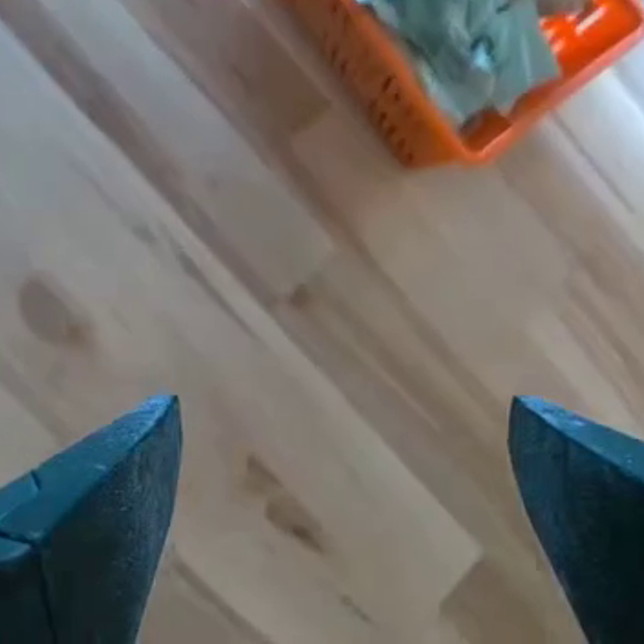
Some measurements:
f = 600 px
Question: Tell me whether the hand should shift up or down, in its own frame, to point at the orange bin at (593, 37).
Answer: It's up.

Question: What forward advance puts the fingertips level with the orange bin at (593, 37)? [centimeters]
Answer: The orange bin at (593, 37): 17.7 centimeters.

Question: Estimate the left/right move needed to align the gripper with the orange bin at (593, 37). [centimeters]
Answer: That's 11.3 centimeters right.

